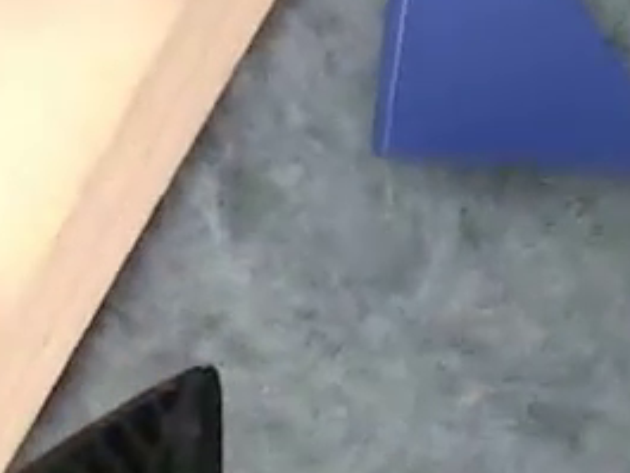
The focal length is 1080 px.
Relative to the camera, point x=467, y=124 sits at a depth of 15.8 cm.
Point x=51, y=312 sits 16.6 cm from the camera.
From where the picture was taken, point x=112, y=305 is about 17.6 cm away.
The camera sees point x=524, y=307 at a depth of 17.9 cm.
The photo places point x=550, y=293 at a depth of 17.8 cm.
